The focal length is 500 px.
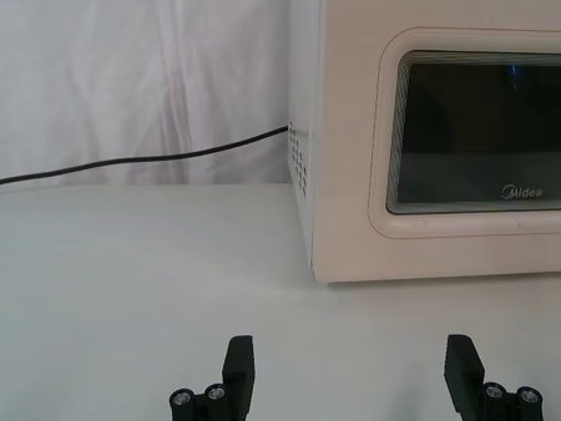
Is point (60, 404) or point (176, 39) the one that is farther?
point (176, 39)

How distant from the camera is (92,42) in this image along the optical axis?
2.065 feet

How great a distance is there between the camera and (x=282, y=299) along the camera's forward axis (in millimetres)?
417

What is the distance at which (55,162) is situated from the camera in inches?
27.09

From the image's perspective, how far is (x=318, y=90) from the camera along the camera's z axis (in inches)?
13.22

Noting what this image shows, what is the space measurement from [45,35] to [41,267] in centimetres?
31.6

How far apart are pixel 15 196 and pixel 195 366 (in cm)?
40.2

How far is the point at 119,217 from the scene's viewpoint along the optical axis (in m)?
0.570

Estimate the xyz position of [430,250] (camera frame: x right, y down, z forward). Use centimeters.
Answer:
(12.2, 3.3, 39.4)

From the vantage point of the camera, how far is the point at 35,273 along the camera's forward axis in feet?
1.535

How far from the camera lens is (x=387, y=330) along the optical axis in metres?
0.374

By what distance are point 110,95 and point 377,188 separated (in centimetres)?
43.3

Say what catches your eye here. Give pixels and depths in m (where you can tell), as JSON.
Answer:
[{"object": "door", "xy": [539, 136], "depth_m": 0.363}, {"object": "cord", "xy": [107, 162]}]

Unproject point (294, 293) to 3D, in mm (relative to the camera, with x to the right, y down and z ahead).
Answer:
(13, 70, 424)

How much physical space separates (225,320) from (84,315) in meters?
0.112

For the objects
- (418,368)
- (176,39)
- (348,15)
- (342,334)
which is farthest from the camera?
(176,39)

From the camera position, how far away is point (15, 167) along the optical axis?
2.260 ft

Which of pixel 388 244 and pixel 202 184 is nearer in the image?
pixel 388 244
